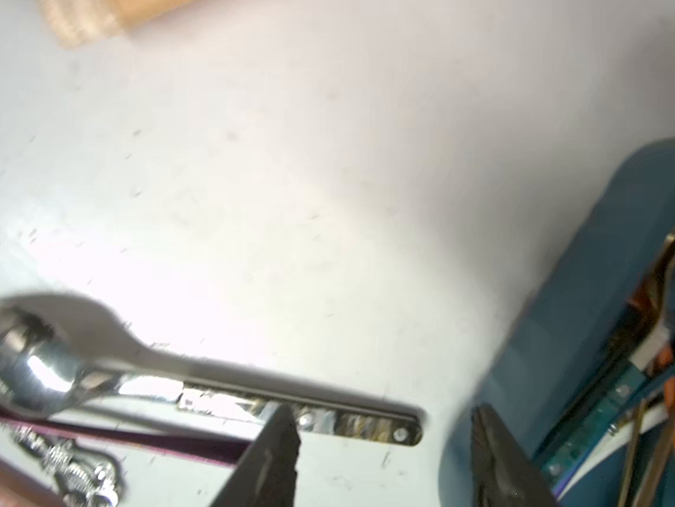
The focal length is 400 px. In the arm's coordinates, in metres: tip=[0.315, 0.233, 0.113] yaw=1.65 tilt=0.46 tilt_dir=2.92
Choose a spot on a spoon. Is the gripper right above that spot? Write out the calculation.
Spoon: at (17, 356)
Spot straight below the gripper: (346, 303)
Gap right in the picture ≈ -0.144 m
Gap up in the picture ≈ -0.018 m
Picture right, in the arm's axes = (cos(yaw), sin(yaw)) = (cos(1.65), sin(1.65)) = (-0.079, 0.997)
Picture up, in the arm's axes = (-sin(yaw), cos(yaw)) = (-0.997, -0.079)
Move = gap right × picture right + gap up × picture up = -0.144 × (-0.079, 0.997) + (-0.018) × (-0.997, -0.079) = (0.029, -0.142) m
New position = tip + move = (0.315, 0.233) + (0.029, -0.142) = (0.344, 0.091) m
Length of the move = √(0.029² + (-0.142)²) = 0.145 m
Lined up (within 0.02 m)? 0.145 ≥ 0.02, so no
